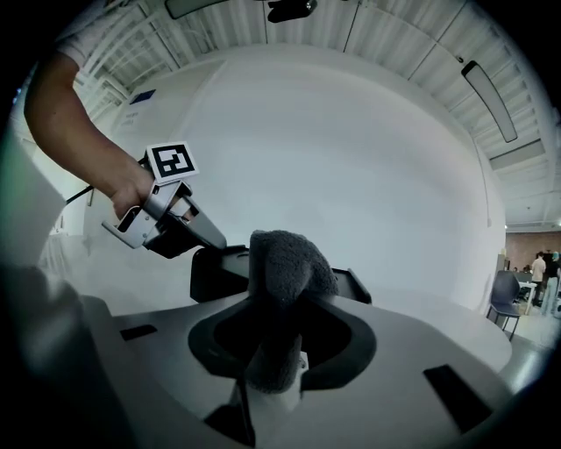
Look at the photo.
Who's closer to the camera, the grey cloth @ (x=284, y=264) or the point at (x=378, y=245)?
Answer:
The grey cloth @ (x=284, y=264)
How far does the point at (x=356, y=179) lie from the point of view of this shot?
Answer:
~0.523 meters
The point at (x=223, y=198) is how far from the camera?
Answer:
~0.530 meters
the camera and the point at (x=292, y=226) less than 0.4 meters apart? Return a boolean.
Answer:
False
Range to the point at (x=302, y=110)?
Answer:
~0.543 meters
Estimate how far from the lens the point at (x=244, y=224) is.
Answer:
~0.523 meters
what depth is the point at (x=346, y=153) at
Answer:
~0.529 meters
